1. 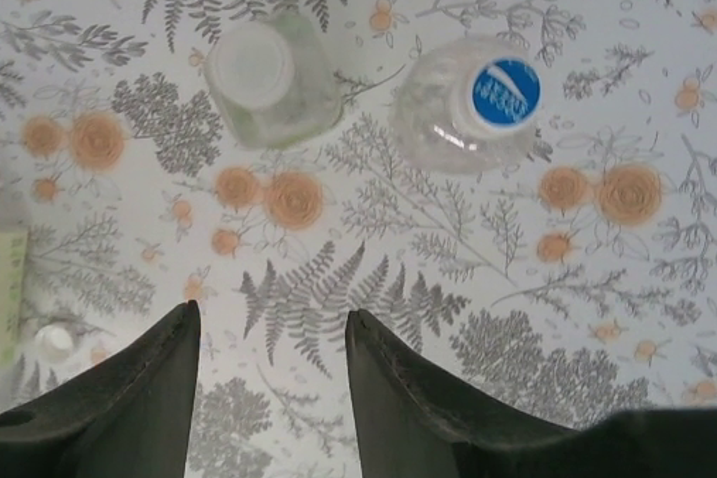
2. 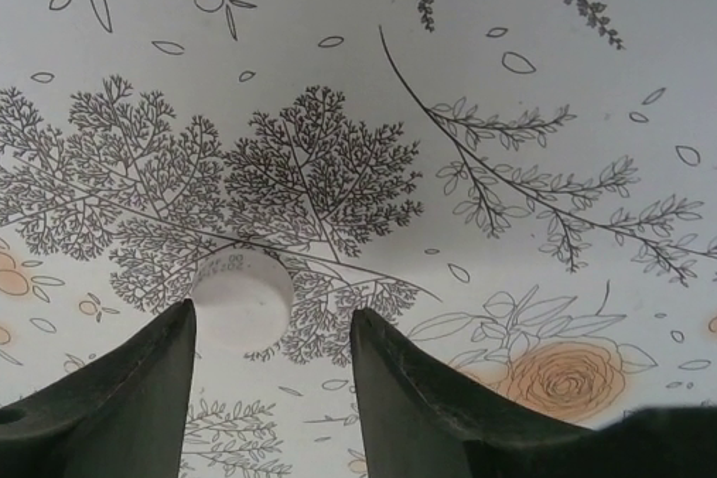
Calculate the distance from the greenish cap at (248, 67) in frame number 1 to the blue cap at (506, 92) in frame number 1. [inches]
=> Looks like 3.9 inches.
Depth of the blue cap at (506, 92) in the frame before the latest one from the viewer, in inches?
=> 8.0 inches, roughly.
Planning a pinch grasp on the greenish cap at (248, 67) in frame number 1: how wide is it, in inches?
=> About 1.3 inches.
